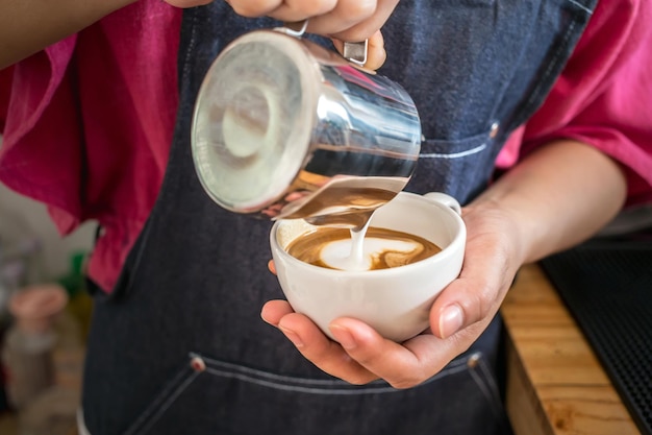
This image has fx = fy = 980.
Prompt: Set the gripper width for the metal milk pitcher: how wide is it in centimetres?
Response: Approximately 8.4 centimetres.

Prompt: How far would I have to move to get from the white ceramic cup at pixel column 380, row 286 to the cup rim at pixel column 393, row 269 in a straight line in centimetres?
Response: Approximately 1.1 centimetres.

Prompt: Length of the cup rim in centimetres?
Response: Approximately 10.6 centimetres.

